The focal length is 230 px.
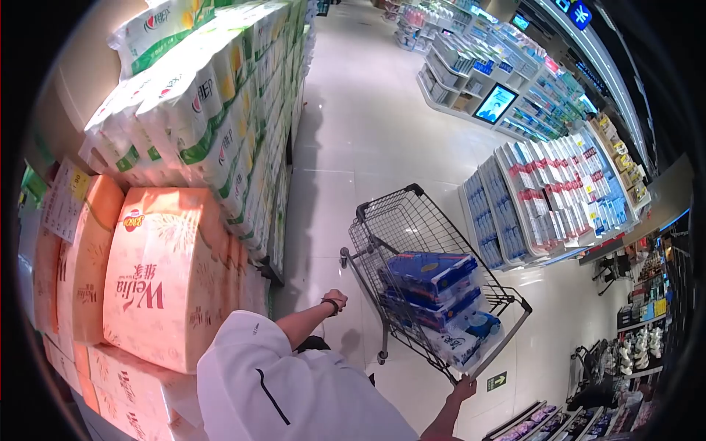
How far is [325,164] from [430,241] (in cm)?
117.0

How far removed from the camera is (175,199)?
319 mm

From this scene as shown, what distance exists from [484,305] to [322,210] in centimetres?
137.0

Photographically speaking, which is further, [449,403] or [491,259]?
[491,259]

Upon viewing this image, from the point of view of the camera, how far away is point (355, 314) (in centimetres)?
153.9

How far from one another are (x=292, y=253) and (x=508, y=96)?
345.8 centimetres

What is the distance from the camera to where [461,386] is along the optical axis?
57.3 centimetres

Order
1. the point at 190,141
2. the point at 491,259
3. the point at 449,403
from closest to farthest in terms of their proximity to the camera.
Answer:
the point at 190,141 < the point at 449,403 < the point at 491,259

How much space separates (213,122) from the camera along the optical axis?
30.9 centimetres

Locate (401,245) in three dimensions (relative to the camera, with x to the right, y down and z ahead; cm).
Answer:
(23.7, 8.7, 132.3)

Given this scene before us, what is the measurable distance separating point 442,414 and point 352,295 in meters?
1.141

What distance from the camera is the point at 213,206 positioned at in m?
0.378

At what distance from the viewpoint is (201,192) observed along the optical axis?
0.340m

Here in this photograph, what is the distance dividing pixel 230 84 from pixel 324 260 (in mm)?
1391

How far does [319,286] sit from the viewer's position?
1.544 meters

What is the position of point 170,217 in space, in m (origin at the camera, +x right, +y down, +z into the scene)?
(-0.351, -0.024, 0.305)

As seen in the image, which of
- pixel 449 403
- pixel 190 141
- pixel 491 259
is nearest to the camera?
pixel 190 141

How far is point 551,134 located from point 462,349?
428.9 cm

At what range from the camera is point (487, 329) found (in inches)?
23.37

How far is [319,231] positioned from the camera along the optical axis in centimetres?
170.2

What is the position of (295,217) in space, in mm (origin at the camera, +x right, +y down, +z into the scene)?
(-503, -98, 1684)

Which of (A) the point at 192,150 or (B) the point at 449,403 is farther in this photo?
(B) the point at 449,403
